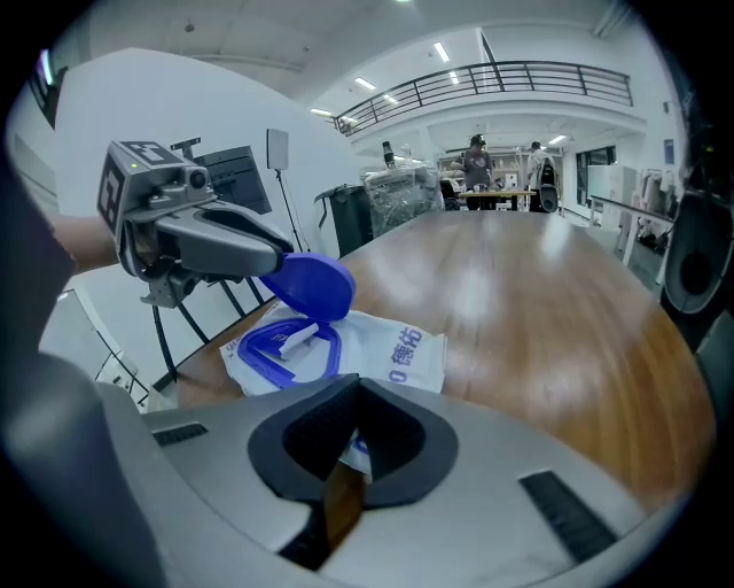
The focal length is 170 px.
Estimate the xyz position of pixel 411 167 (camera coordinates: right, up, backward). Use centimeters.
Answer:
(33.9, 86.2, -104.0)

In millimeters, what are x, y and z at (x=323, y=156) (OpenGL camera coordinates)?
(-564, 1964, -2150)

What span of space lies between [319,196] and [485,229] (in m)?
1.881

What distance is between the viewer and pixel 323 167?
7.160 ft

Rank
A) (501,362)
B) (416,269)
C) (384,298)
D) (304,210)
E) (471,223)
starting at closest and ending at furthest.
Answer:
(501,362) < (384,298) < (416,269) < (471,223) < (304,210)

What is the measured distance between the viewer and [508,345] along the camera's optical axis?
0.115 meters

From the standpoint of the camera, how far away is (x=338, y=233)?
191.1 cm

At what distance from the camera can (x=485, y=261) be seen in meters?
0.242

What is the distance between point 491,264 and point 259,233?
304 millimetres

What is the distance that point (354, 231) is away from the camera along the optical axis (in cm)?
181.5

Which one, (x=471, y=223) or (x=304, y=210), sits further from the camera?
(x=304, y=210)

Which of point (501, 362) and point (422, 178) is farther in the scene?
point (422, 178)

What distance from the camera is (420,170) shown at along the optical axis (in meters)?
1.043

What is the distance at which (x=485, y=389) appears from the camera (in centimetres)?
9.4

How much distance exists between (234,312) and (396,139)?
5.057m

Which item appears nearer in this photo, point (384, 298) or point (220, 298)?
point (384, 298)

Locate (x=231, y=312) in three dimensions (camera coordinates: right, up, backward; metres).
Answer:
(-1.340, -0.228, -1.520)

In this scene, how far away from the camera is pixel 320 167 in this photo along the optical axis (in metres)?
2.139

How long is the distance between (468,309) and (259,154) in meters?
2.323

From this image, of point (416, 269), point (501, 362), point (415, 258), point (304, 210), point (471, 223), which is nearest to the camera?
point (501, 362)

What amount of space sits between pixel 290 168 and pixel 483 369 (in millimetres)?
2493

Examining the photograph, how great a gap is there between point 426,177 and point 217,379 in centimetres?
145.8

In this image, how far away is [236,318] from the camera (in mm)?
1576
